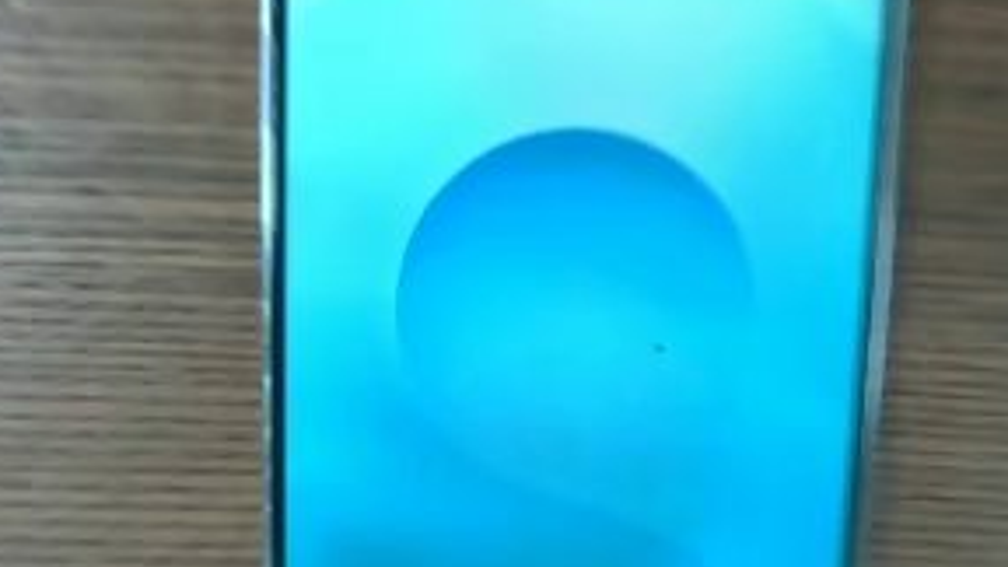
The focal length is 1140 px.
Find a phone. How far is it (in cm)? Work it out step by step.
Location: (579, 75)
Opposite edges: (270, 406), (872, 417)
Apparent span = √((872 − 270)² + (417 − 406)²) = 602 px
Actual span ≈ 7.1 cm
Distance = focal length × actual span / apparent span = 1140 × 7.1 / 602 = 13.4 cm
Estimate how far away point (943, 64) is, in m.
0.138
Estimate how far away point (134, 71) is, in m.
0.131
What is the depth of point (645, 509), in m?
0.135
